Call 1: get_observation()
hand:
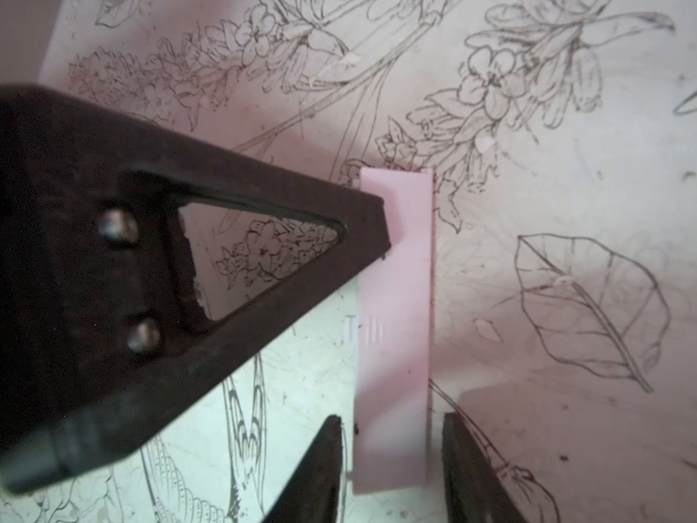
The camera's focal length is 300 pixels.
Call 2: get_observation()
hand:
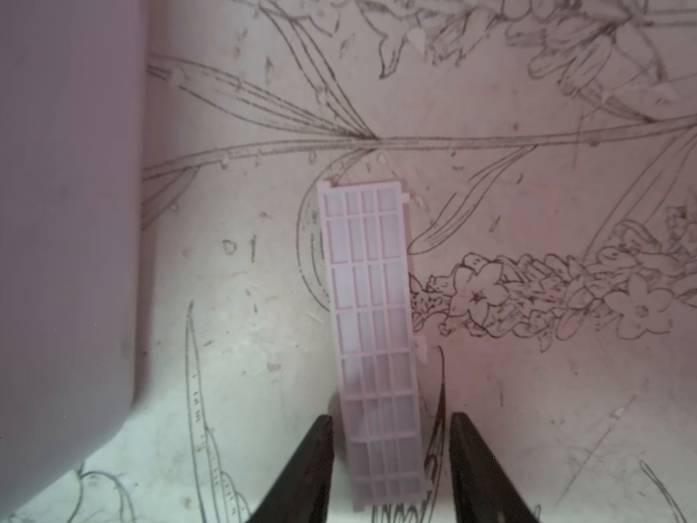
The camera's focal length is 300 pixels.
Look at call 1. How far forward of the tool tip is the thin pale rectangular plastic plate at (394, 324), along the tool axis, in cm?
About 1.7cm.
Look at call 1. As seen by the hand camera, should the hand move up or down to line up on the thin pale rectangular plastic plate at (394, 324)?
Up.
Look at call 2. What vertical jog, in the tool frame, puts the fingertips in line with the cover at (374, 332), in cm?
2.6cm up.
